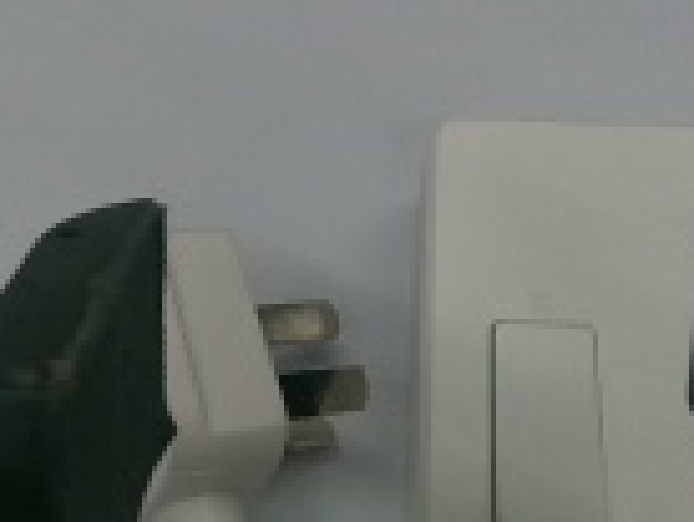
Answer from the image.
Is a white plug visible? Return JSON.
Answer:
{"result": true}
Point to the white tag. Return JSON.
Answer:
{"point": null}
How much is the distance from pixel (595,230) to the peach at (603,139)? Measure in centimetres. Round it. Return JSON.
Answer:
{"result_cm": null}
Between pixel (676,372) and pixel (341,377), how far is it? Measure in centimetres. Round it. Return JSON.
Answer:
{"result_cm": 4}
